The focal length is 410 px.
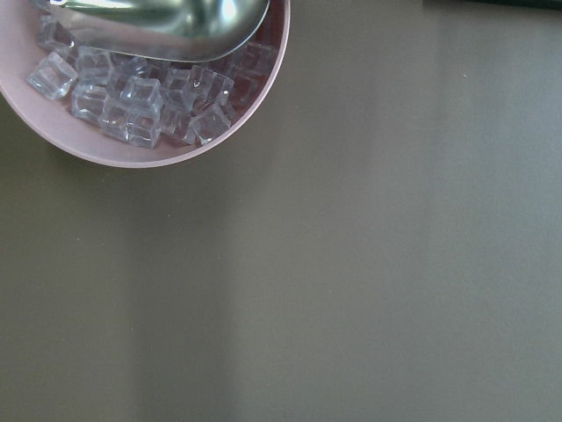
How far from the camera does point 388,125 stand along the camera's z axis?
357 millimetres

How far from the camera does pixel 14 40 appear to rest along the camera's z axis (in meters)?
0.29

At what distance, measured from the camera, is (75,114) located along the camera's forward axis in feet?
1.01

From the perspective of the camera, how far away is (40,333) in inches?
14.43

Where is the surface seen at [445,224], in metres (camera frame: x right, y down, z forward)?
(0.146, 0.013, 0.363)

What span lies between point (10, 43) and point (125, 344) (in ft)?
0.85

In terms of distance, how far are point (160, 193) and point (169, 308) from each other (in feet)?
0.34

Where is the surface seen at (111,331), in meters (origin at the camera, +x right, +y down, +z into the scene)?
(-0.155, 0.110, 0.367)

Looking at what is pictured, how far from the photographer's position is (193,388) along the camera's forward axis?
0.37m

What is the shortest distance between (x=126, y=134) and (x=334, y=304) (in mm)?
227

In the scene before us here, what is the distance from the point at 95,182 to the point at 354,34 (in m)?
0.26

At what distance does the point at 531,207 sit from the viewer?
362mm

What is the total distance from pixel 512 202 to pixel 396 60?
0.535ft

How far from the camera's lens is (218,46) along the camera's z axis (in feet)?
0.90

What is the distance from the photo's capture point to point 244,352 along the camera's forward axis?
0.37 m

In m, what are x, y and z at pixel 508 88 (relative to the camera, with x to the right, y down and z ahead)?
(0.199, -0.106, 0.355)

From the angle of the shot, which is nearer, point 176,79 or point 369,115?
point 176,79

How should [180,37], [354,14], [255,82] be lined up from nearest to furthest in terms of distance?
[180,37], [255,82], [354,14]

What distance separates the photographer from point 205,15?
0.26 metres

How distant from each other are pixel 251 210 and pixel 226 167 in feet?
0.14

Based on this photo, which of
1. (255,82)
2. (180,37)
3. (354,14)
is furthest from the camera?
(354,14)

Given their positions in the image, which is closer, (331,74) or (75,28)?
(75,28)

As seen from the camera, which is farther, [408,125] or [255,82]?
[408,125]
